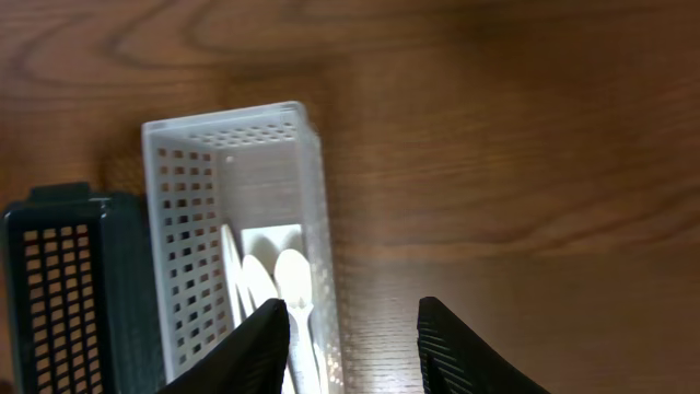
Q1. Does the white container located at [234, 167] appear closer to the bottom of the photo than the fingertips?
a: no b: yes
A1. a: no

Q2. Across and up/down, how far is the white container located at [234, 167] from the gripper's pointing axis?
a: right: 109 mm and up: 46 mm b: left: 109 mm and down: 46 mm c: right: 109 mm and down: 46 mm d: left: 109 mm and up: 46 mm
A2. b: left: 109 mm and down: 46 mm

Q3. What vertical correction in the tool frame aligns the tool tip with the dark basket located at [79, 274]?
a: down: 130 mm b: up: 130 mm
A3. a: down: 130 mm

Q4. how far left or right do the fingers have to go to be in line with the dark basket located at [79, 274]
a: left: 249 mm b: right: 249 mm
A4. a: left: 249 mm

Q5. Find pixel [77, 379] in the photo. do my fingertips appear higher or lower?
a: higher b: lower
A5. a: higher

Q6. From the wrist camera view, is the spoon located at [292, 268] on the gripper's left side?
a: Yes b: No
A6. a: Yes

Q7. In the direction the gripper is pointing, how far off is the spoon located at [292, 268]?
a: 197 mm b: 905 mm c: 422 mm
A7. a: 197 mm

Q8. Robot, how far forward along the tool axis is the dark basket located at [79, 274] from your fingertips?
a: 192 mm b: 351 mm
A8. a: 192 mm

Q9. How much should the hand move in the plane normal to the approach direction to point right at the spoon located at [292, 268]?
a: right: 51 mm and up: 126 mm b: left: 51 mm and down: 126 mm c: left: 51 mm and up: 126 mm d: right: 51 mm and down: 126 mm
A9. b: left: 51 mm and down: 126 mm

